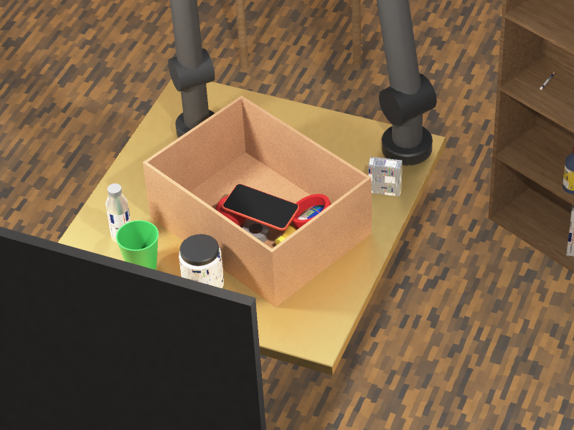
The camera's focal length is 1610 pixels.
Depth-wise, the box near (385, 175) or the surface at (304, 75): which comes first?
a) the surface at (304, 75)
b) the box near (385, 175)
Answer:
b
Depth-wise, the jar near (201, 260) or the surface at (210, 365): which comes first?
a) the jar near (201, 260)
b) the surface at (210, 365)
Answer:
b
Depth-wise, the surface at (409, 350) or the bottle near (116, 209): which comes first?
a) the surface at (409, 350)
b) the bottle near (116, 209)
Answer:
b
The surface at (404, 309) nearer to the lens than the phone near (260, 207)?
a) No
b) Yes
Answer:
a
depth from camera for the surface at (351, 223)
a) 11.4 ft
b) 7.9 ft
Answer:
a
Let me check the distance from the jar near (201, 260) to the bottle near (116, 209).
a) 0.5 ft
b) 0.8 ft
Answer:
b
